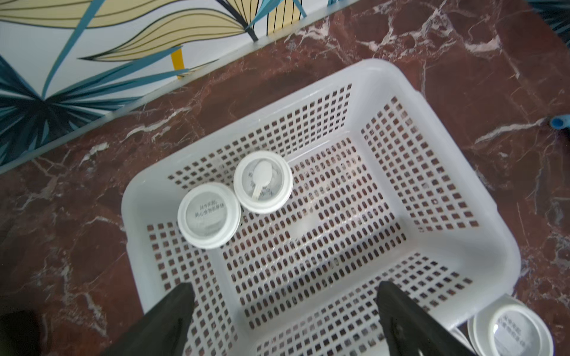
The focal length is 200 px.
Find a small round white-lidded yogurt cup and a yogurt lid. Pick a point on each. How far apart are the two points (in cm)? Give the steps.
Small round white-lidded yogurt cup: pixel (208, 209), depth ≈ 23.3 cm
Yogurt lid: pixel (262, 176), depth ≈ 24.1 cm
Offset in the image plane ≈ 7.1 cm
Depth offset = 24.1 - 23.3 = 0.8 cm
Distance = √(offset in the image plane² + depth offset²) = √(7.1² + 0.8²) = 7.1 cm
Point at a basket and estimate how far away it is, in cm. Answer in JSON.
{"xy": [389, 211], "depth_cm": 30.1}
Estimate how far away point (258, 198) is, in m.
0.235
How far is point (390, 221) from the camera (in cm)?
29.9
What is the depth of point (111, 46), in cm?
29.1
